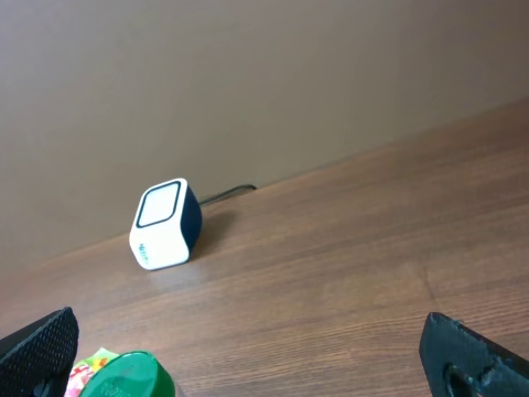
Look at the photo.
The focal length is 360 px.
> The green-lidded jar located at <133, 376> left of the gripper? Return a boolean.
True
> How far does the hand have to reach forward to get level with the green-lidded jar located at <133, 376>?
Around 9.4 centimeters.
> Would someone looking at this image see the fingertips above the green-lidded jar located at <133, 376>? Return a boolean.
True.
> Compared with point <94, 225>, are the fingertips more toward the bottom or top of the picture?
Bottom.
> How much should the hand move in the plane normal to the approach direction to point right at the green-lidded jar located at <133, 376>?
7.8 centimeters left, 13.7 centimeters down.
